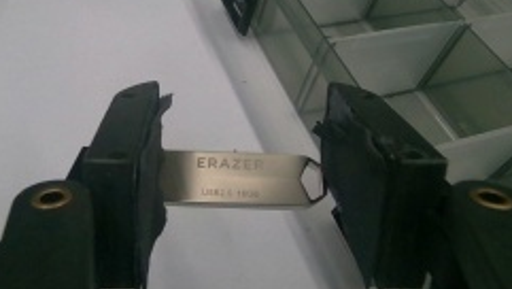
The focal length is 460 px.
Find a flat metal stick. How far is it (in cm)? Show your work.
Location: (232, 164)
Edges: (243, 208), (245, 150)
Span in pixels = sqrt((245 - 243)**2 + (208 - 150)**2) = 58 px
Physical span ~ 1.1 cm
Depth = focal length * physical span / span in pixels = 460 * 1.1 / 58 = 8.7 cm
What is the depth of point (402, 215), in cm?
7.1
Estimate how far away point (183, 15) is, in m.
0.229
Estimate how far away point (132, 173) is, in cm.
6.9
